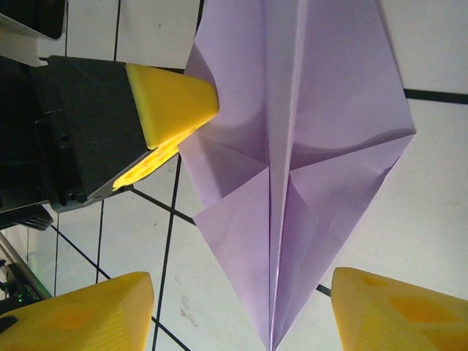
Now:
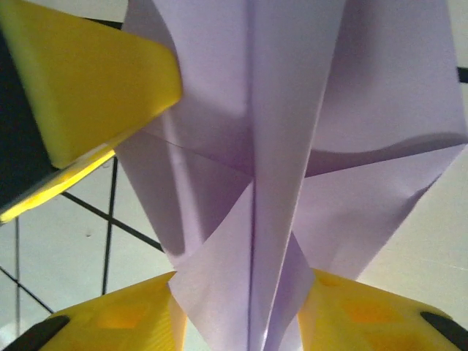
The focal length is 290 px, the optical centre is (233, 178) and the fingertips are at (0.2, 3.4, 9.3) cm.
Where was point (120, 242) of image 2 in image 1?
[178, 228]
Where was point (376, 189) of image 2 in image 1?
[356, 170]
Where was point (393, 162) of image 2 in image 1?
[367, 150]
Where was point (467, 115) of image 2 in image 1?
[412, 115]
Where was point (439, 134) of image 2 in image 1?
[395, 130]
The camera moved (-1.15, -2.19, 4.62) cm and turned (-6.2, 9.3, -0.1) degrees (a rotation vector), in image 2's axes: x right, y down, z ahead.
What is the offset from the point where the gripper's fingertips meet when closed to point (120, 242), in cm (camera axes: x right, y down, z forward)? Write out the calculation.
In image 1: (178, 228)
Lens distortion: small
With the camera's turn undone = (178, 228) rotated by (6.2, -9.3, 0.1) degrees = (128, 197)
Shift in y = 197 - 242 = -45 px
Pixels from centre = 197 - 178 = 19 px
Depth = (focal length * move down - pixels from centre * move ahead) / shift = (290 * (-2.19) - 19 * 4.62) / (-45) = (-635.1 - 87.78) / (-45) = -722.88 / (-45) = 16.1 cm
Right of the camera = (x - centre x) * depth / focal length = (120 - 233) * 16.1 / 290 = -6.3 cm
Down from the camera = (y - centre y) * depth / focal length = (242 - 178) * 16.1 / 290 = 3.6 cm
Offset = (right, down, depth) - fingertips = (-6.3, 3.6, 16.1) - (0.2, 3.4, 9.3) = (-6.5, 0.2, 6.8) cm
Would closing now pinch that exact spot? no
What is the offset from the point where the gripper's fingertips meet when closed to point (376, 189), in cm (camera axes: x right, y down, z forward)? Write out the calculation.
In image 1: (356, 170)
Lens distortion: small
With the camera's turn undone = (356, 170) rotated by (6.2, -9.3, 0.1) degrees = (304, 140)
Shift in x = 304 - 376 = -72 px
Pixels from centre = 304 - 233 = 71 px
Depth = (focal length * move right - pixels from centre * move ahead) / shift = (290 * (-1.15) - 71 * 4.62) / (-72) = (-333.5 - 328.02) / (-72) = -661.52 / (-72) = 9.2 cm
Right of the camera = (x - centre x) * depth / focal length = (376 - 233) * 9.2 / 290 = 4.5 cm
Down from the camera = (y - centre y) * depth / focal length = (189 - 178) * 9.2 / 290 = 0.3 cm
Offset = (right, down, depth) - fingertips = (4.5, 0.3, 9.2) - (0.2, 3.4, 9.3) = (4.3, -3.1, -0.1) cm
Would closing now pinch that exact spot? no
